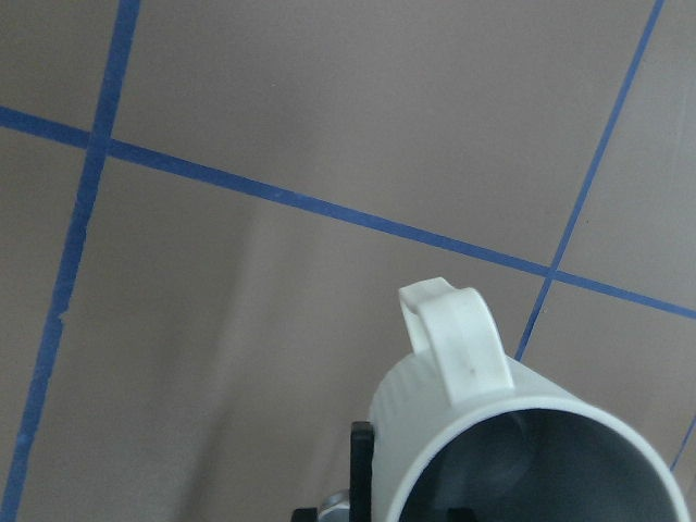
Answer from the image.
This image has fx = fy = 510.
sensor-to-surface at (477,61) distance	14.6 inches.
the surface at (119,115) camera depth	10.9 inches.
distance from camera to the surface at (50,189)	10.7 inches.
